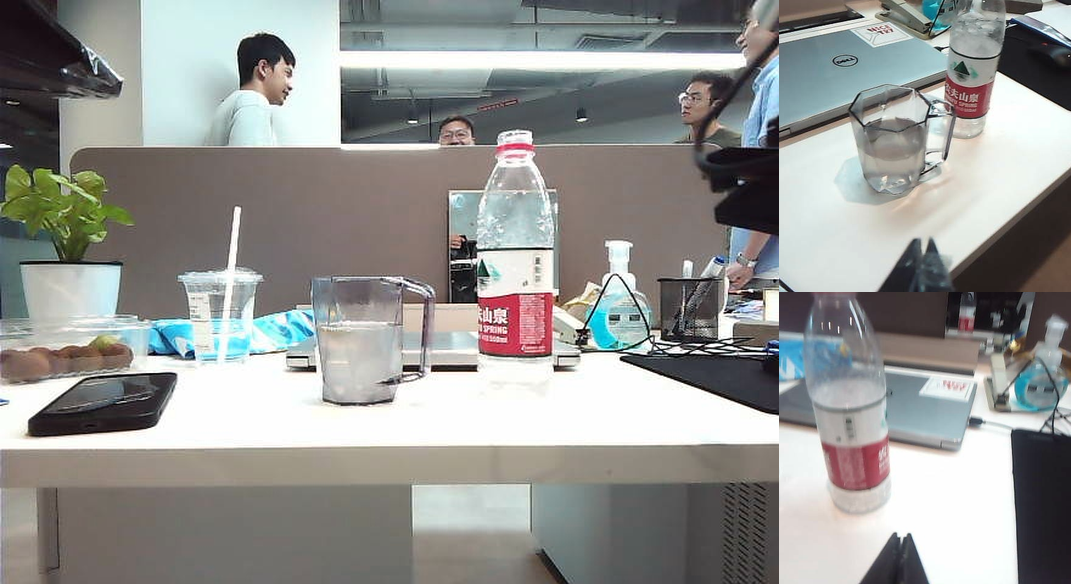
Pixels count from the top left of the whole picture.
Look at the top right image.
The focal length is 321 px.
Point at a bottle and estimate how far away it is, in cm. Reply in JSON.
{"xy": [975, 52], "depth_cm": 37.0}
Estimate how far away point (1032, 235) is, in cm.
116.8
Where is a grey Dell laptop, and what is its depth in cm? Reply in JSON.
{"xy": [820, 74], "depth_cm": 49.7}
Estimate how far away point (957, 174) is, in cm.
39.4
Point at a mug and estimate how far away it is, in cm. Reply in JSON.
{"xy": [896, 138], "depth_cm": 30.0}
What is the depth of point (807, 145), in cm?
40.6
